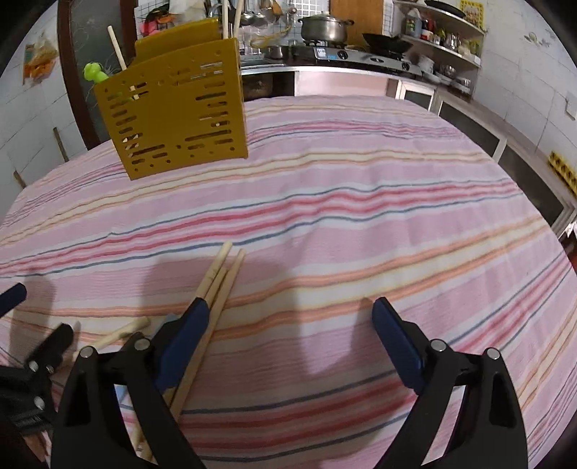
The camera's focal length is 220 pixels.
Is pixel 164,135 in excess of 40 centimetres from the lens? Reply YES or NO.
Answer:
NO
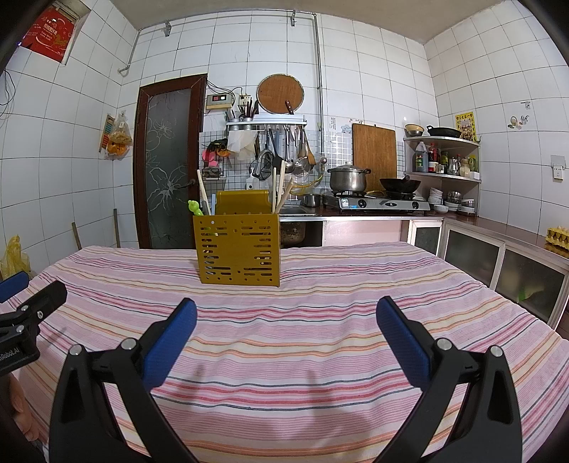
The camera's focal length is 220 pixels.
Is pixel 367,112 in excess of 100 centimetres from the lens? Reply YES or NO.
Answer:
YES
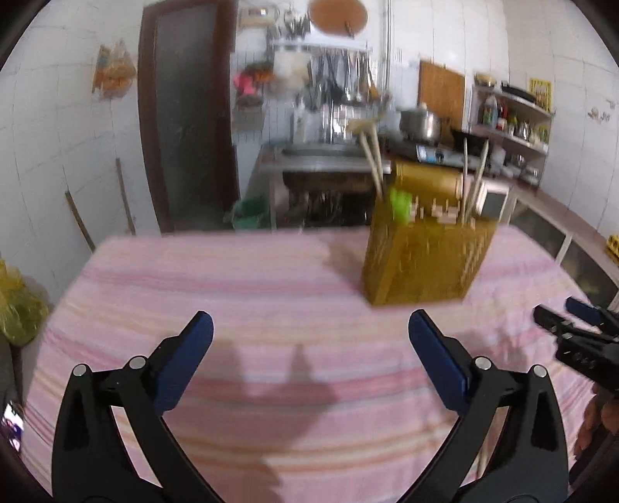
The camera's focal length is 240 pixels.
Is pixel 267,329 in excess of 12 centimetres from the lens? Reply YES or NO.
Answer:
YES
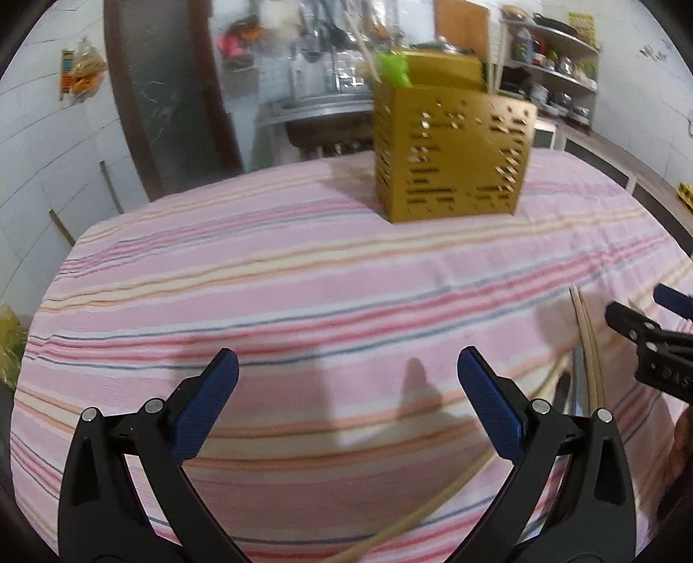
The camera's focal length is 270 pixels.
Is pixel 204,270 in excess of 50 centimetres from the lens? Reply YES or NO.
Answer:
NO
